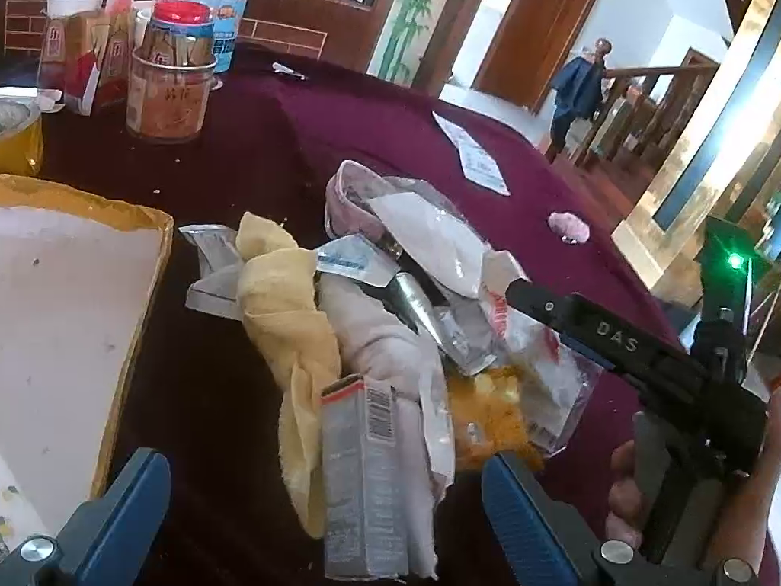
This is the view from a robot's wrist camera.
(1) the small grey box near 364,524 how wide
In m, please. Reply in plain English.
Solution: The physical width of the small grey box near 364,524 comes out to 0.034 m.
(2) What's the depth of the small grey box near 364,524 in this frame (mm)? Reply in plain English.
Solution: From where the picture was taken, the small grey box near 364,524 is about 180 mm away.
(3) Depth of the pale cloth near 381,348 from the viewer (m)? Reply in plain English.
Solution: The z-distance from the camera to the pale cloth near 381,348 is 0.256 m.
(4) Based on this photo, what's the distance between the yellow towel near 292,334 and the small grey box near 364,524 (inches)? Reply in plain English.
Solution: The distance from the yellow towel near 292,334 to the small grey box near 364,524 is 4.1 in.
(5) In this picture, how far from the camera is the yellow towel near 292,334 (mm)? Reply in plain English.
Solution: The z-distance from the camera to the yellow towel near 292,334 is 242 mm.
